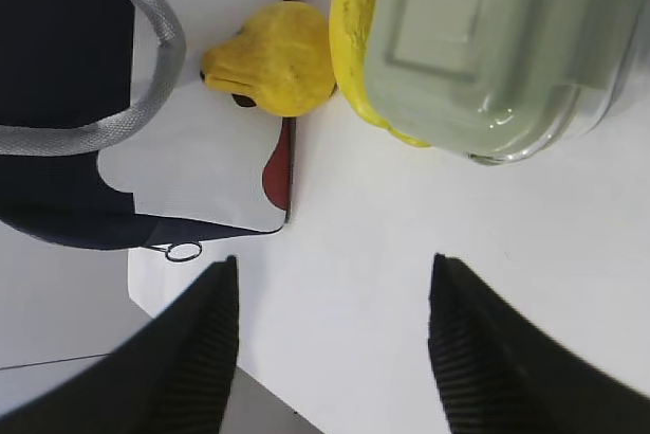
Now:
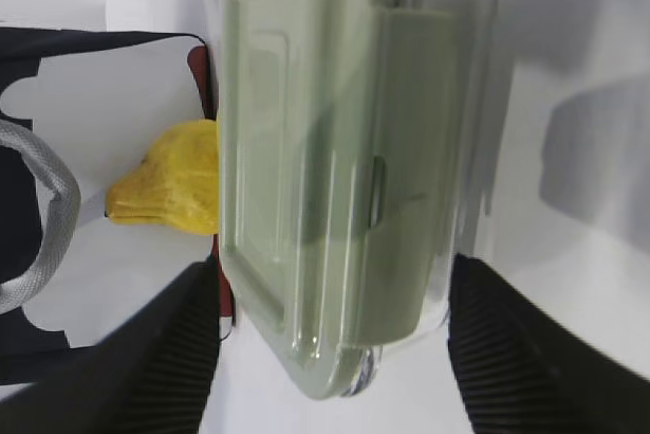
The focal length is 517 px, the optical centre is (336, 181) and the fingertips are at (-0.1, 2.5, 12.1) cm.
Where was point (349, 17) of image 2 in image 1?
out of view
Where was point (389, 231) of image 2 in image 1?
out of view
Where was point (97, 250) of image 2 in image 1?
[181, 116]
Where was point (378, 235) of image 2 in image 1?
out of view
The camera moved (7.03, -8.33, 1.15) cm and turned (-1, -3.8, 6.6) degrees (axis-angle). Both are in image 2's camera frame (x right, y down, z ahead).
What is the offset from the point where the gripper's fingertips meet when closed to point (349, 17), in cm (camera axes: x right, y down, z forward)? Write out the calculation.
Match in image 1: out of view, so can't triangulate
Estimated depth ≈ 11.9 cm
Right of the camera = (x − centre x) × depth / focal length = (349 − 336) × 11.9 / 517 = 0.3 cm
Down from the camera = (y − centre y) × depth / focal length = (17 − 181) × 11.9 / 517 = -3.8 cm
Offset = (right, down, depth) − fingertips = (0.3, -3.8, 11.9) − (-0.1, 2.5, 12.1) = (0.4, -6.3, -0.2) cm
Would closing now pinch that exact spot? no
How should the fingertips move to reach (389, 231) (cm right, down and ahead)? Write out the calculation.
Match in image 1: out of view, so can't triangulate
Estimated depth ≈ 13.3 cm
Right of the camera = (x − centre x) × depth / focal length = (389 − 336) × 13.3 / 517 = 1.4 cm
Down from the camera = (y − centre y) × depth / focal length = (231 − 181) × 13.3 / 517 = 1.3 cm
Offset = (right, down, depth) − fingertips = (1.4, 1.3, 13.3) − (-0.1, 2.5, 12.1) = (1.5, -1.2, 1.2) cm
Would closing now pinch that exact spot? no
